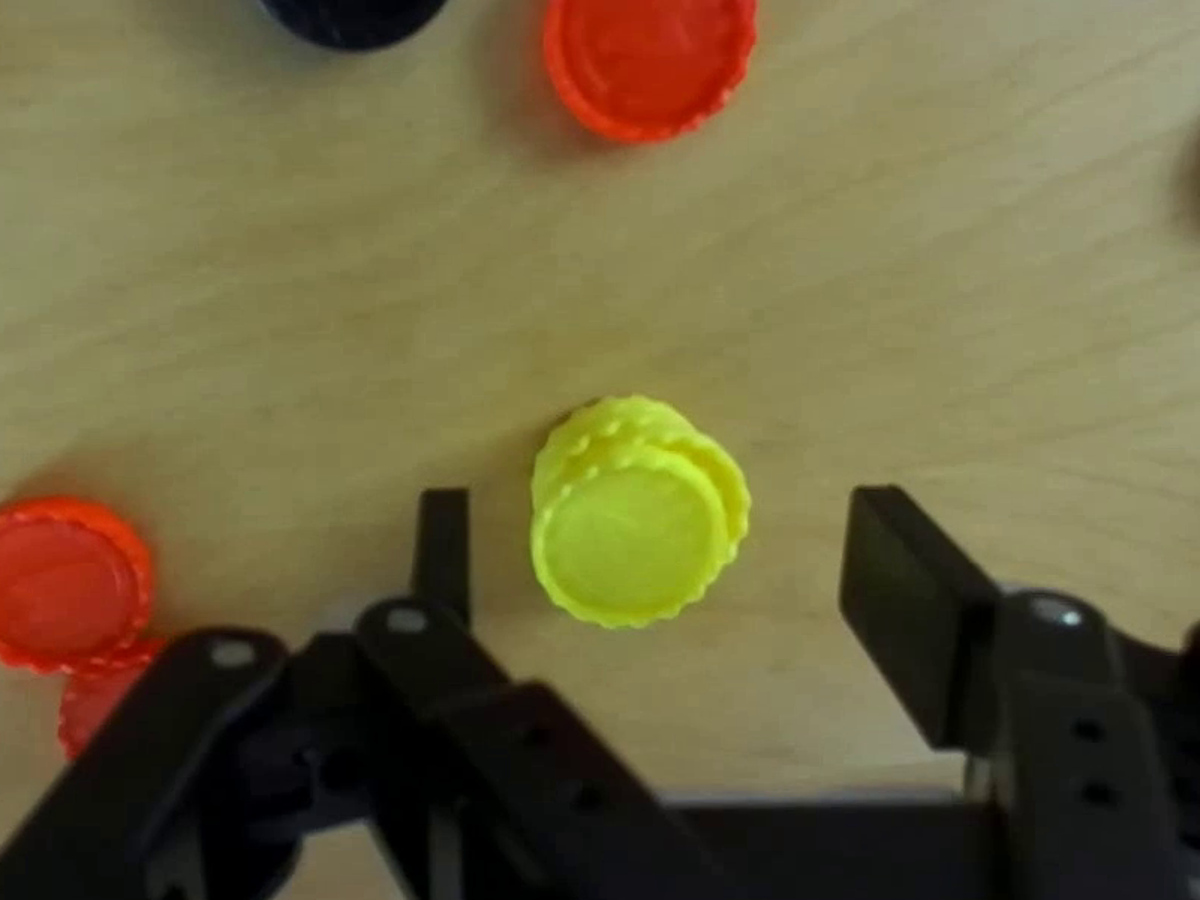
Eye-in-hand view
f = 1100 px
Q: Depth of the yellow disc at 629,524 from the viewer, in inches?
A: About 7.0 in
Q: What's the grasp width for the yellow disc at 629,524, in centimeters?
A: About 3.2 cm
